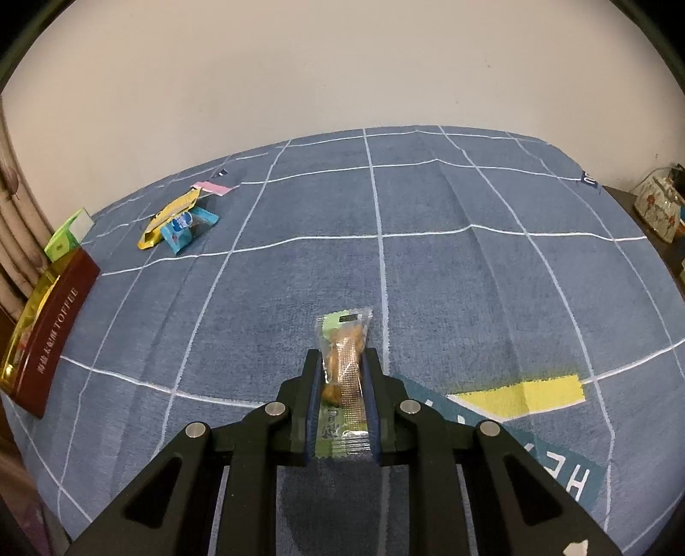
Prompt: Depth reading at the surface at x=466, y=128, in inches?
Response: Approx. 13.7 inches

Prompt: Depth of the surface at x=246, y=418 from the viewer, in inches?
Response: Approx. 2.8 inches

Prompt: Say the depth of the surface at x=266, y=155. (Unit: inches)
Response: Approx. 14.5 inches

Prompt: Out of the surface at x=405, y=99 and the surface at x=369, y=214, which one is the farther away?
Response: The surface at x=405, y=99

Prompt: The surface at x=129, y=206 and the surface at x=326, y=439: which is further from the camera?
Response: The surface at x=129, y=206

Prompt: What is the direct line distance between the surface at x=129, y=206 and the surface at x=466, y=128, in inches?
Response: Approx. 26.1 inches

